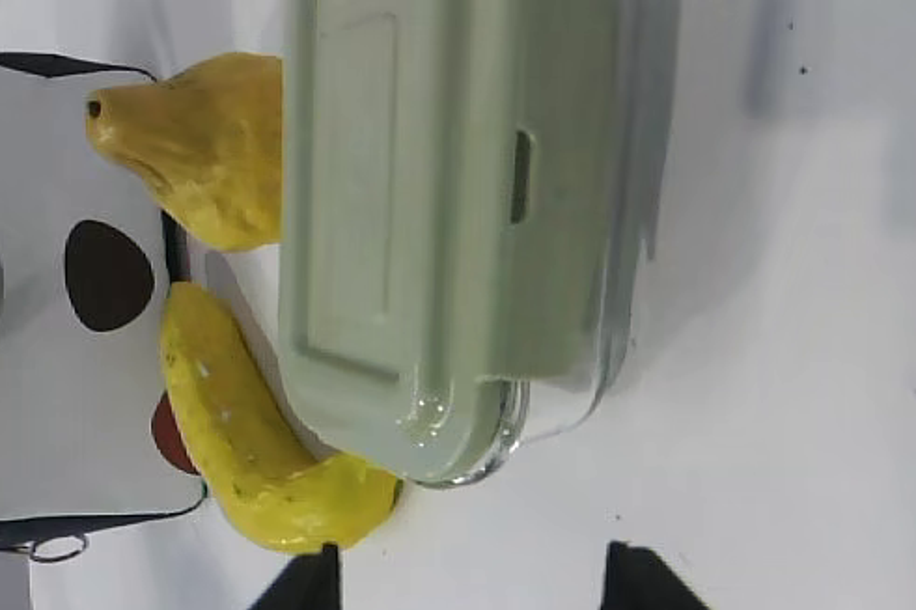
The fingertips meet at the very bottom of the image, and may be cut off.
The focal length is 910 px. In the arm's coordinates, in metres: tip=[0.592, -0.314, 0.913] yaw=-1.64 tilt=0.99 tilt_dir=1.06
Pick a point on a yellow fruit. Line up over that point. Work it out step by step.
Yellow fruit: pixel (290, 502)
Where the gripper would land: (886, 517)
Gap right in the picture ≈ -0.201 m
Gap up in the picture ≈ -0.018 m
Picture right, in the arm's axes = (cos(yaw), sin(yaw)) = (cos(-1.64), sin(-1.64)) = (-0.069, -0.998)
Picture up, in the arm's axes = (-sin(yaw), cos(yaw)) = (0.998, -0.069)
Move = gap right · picture right + gap up · picture up = -0.201 · (-0.069, -0.998) + (-0.018) · (0.998, -0.069) = (-0.004, 0.202) m
Target = tip + move = (0.592, -0.314) + (-0.004, 0.202) = (0.588, -0.112) m
Length of the move = √((-0.004)² + 0.202²) = 0.202 m
Already lined up (within 0.02 m)? 0.202 ≥ 0.02, so no
